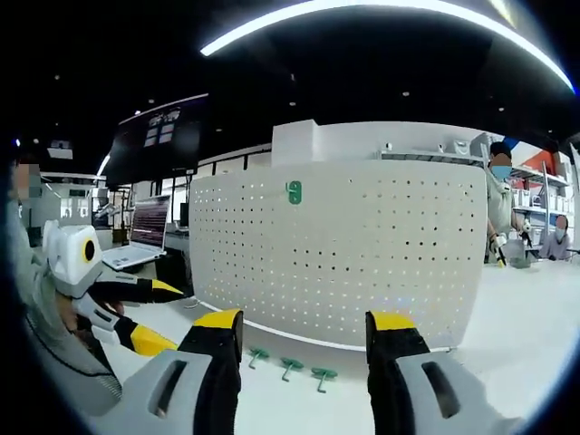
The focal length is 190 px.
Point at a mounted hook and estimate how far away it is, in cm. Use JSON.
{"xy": [294, 191], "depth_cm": 36.1}
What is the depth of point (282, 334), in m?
0.382
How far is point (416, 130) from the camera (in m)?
2.237
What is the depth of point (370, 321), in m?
0.092
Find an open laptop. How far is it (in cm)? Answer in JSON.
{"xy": [140, 236], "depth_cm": 66.2}
